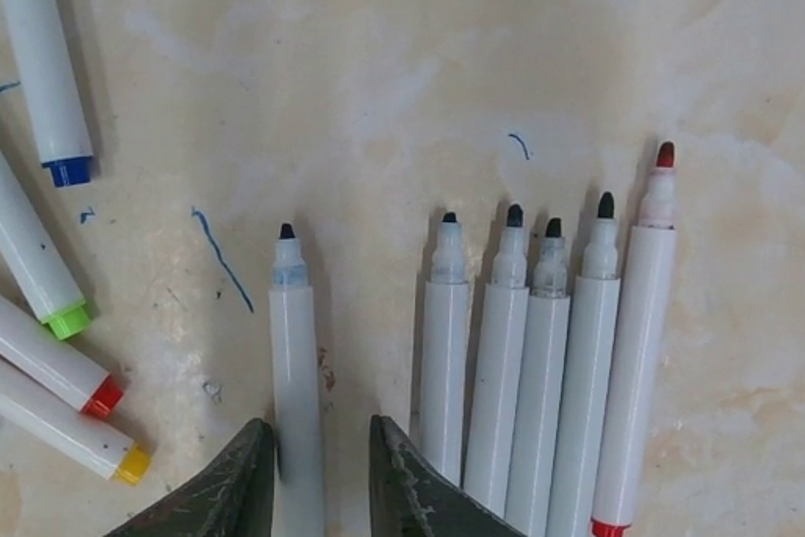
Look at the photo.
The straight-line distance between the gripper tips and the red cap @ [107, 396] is two inches.
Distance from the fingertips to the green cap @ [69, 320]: two inches.
